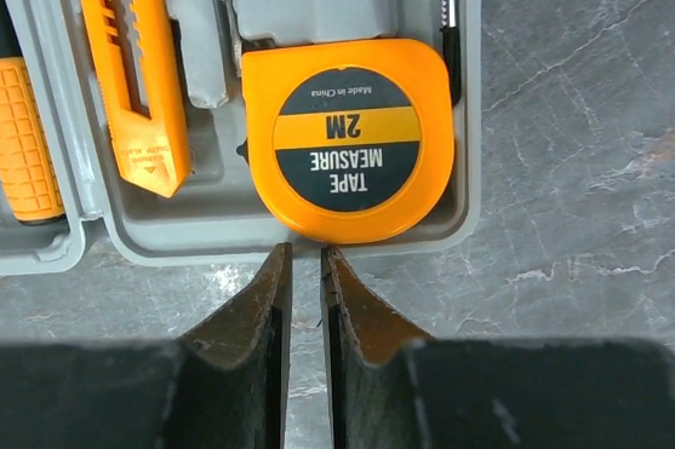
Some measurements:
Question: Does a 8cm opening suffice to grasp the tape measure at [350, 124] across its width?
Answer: yep

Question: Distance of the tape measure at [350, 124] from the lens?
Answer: 13.4cm

